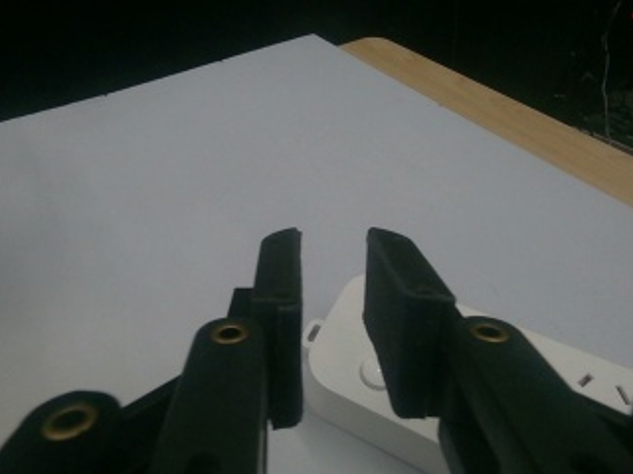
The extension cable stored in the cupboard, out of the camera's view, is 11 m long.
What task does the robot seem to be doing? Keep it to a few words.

Possibly reaching for a power strip

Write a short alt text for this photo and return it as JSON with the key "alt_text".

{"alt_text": "Black gripper fingers above a white power strip on a pale tabletop with a wooden edge behind"}

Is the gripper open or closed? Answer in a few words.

Partly open

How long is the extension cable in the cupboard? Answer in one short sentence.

The extension cable in the cupboard is 11 m long.

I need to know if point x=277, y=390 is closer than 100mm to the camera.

yes

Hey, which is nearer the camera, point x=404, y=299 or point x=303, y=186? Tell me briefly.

Point x=404, y=299.

